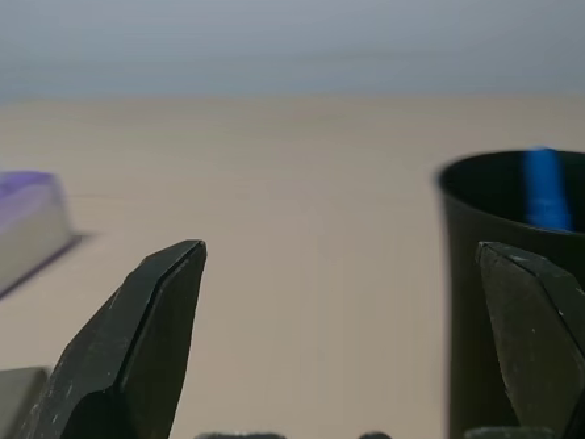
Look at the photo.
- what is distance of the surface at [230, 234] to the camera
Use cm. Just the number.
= 41.6
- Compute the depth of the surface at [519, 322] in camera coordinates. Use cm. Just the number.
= 10.4
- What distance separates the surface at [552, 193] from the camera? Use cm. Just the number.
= 18.8
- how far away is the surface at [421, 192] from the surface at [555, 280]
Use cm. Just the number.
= 40.0
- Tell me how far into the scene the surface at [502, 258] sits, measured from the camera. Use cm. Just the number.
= 11.3
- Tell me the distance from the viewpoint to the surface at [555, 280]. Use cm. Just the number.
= 9.9
